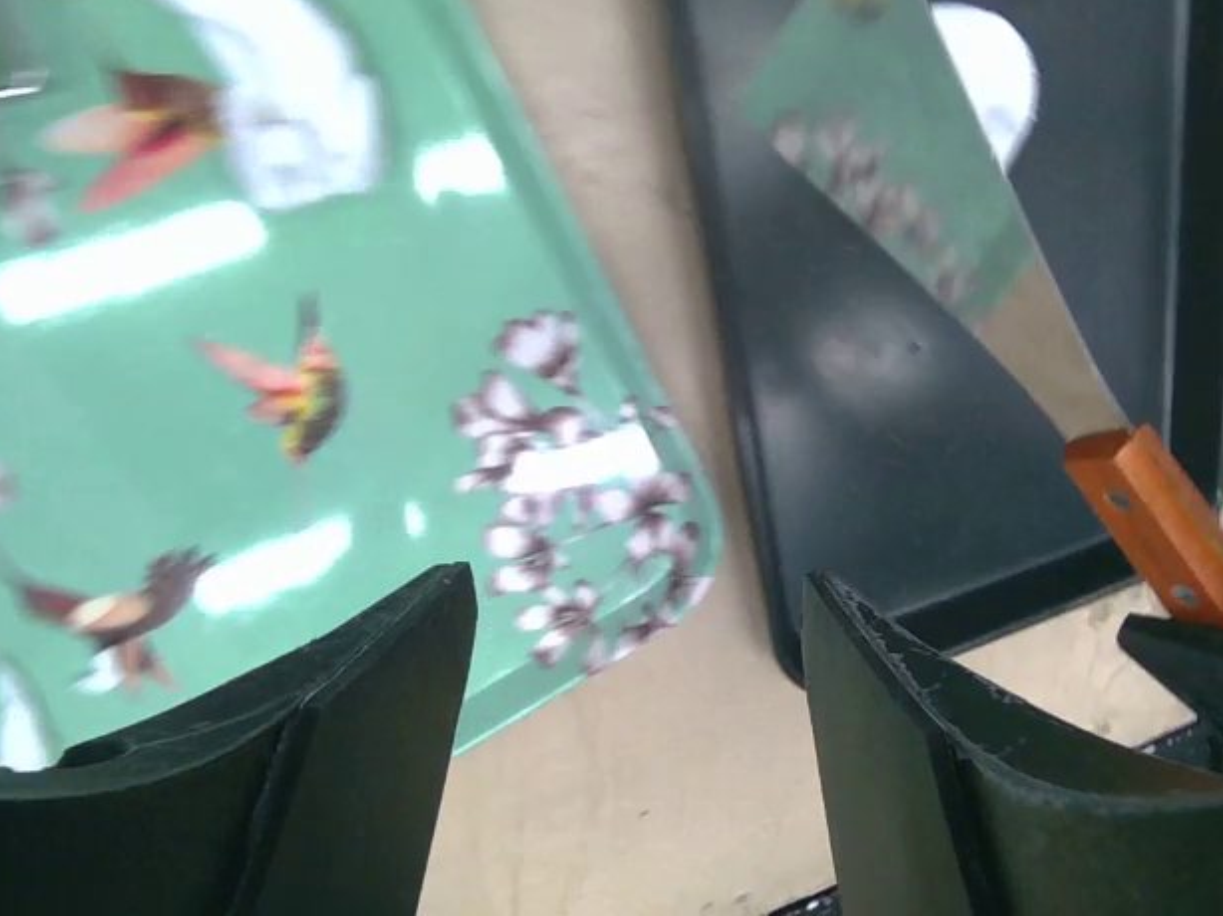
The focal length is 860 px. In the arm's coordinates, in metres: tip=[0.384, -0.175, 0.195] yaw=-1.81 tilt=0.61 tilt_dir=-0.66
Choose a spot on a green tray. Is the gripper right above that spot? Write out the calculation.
Green tray: pixel (253, 218)
Where the gripper would land: (520, 375)
Offset right in the image ≈ -0.082 m
Offset up in the image ≈ 0.056 m
Image right, in the arm's axes = (cos(yaw), sin(yaw)) = (cos(-1.81), sin(-1.81)) = (-0.237, -0.972)
Image up, in the arm's axes = (-sin(yaw), cos(yaw)) = (0.972, -0.237)
Move = offset right * image right + offset up * image up = -0.082 * (-0.237, -0.972) + 0.056 * (0.972, -0.237) = (0.074, 0.066) m
Target = tip + move = (0.384, -0.175) + (0.074, 0.066) = (0.458, -0.109) m
Distance to move = sqrt(0.074^2 + 0.066^2) = 0.099 m
Lined up (within 0.02 m)? 0.099 >= 0.02, so no
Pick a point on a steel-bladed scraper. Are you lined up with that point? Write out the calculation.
Steel-bladed scraper: pixel (881, 138)
Where the gripper would land: (520, 375)
Offset right in the image ≈ 0.058 m
Offset up in the image ≈ 0.076 m
Image right, in the arm's axes = (cos(yaw), sin(yaw)) = (cos(-1.81), sin(-1.81)) = (-0.237, -0.972)
Image up, in the arm's axes = (-sin(yaw), cos(yaw)) = (0.972, -0.237)
Move = offset right * image right + offset up * image up = 0.058 * (-0.237, -0.972) + 0.076 * (0.972, -0.237) = (0.060, -0.074) m
Target = tip + move = (0.384, -0.175) + (0.060, -0.074) = (0.444, -0.249) m
Distance to move = sqrt(0.060^2 + (-0.074)^2) = 0.095 m
Lined up (within 0.02 m)? 0.095 >= 0.02, so no
